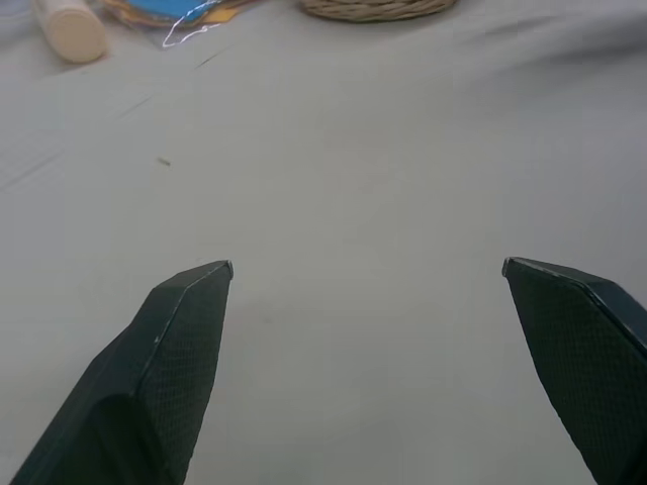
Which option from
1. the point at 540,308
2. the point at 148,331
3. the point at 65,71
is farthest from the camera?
the point at 65,71

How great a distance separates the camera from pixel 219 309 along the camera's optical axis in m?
0.093

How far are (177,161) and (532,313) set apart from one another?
0.817 ft

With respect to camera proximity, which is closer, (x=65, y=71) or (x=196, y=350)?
(x=196, y=350)

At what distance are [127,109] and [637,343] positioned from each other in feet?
1.247

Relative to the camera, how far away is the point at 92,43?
0.390m

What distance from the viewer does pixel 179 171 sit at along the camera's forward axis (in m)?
0.267

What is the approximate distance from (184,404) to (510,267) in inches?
3.18

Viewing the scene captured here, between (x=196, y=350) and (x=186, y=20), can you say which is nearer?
(x=196, y=350)

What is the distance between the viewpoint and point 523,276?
0.094 meters

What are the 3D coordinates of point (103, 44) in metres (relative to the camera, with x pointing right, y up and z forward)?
(-0.221, 0.202, 0.397)

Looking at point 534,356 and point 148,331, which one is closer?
point 148,331

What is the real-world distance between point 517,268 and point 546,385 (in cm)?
2.8

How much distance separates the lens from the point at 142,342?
0.063 m

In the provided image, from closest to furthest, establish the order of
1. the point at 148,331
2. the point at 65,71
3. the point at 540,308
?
the point at 148,331
the point at 540,308
the point at 65,71

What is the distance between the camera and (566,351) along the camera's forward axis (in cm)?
7.7

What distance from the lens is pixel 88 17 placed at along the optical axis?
1.221ft

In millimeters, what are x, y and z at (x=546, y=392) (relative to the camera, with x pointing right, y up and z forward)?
(47, -31, 84)

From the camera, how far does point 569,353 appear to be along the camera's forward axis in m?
0.076

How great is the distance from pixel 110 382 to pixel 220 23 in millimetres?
481

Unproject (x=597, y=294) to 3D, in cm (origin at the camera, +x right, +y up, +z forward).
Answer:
(4.9, -0.9, 7.0)

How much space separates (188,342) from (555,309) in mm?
72

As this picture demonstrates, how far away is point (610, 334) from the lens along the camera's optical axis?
6.5 centimetres
